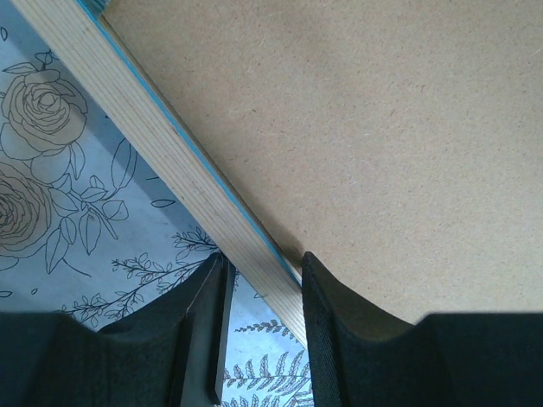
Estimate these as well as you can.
what's the real distance pixel (x=469, y=198) to pixel (x=106, y=84) It comes to 14.4 cm.
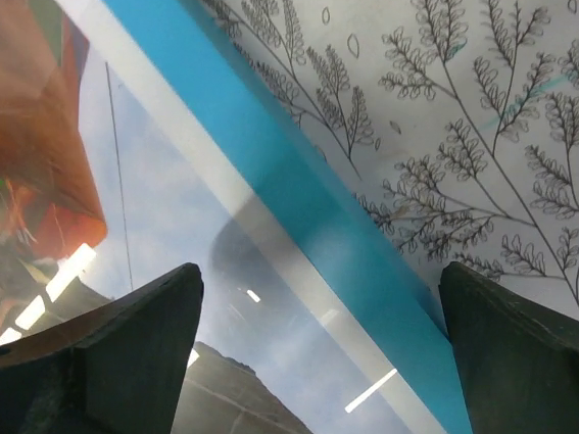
what's the real distance pixel (x=396, y=111) to pixel (x=22, y=164) It comes to 14.8 cm.
